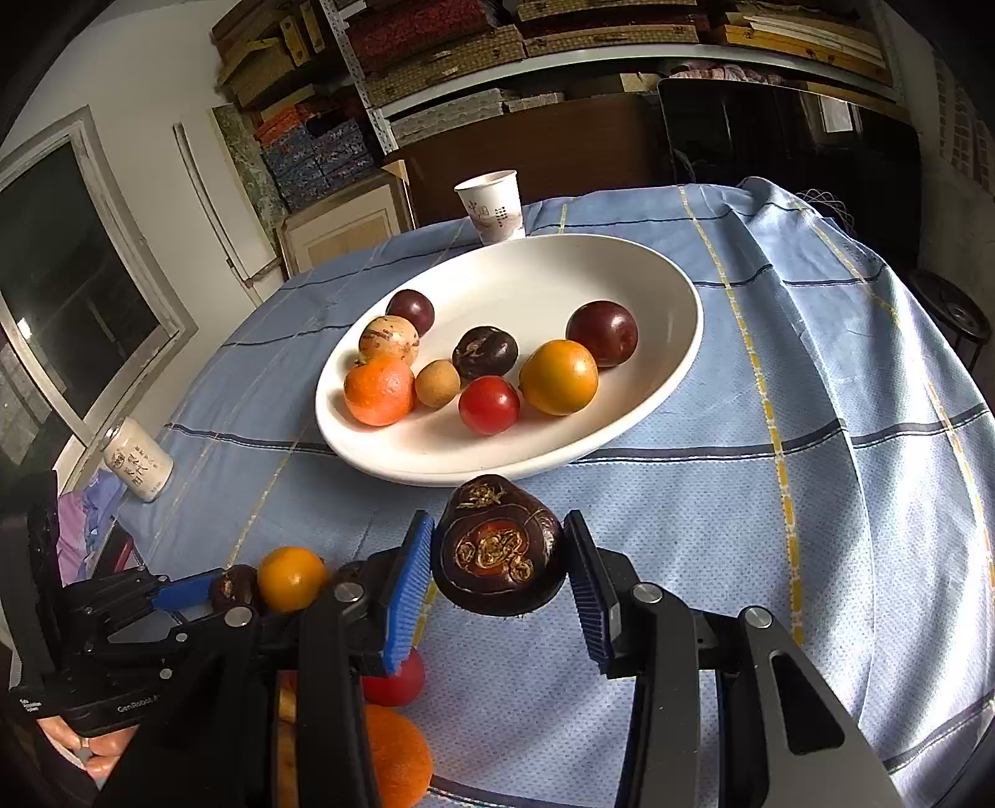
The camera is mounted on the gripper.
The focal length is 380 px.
**Question:** If the gripper fingers can only open to 0.05m, is the red tomato at (489, 405) too wide to fit between them?
**Answer:** nope

**Question:** Does the yellow-orange tomato at (378, 388) have to move farther from or closer to the camera to get to the white plate at (523, 287)?
**Answer:** farther

**Question:** Does moving the red tomato at (489, 405) to where the white plate at (523, 287) is mean moving it farther from the camera or closer to the camera?
**Answer:** farther

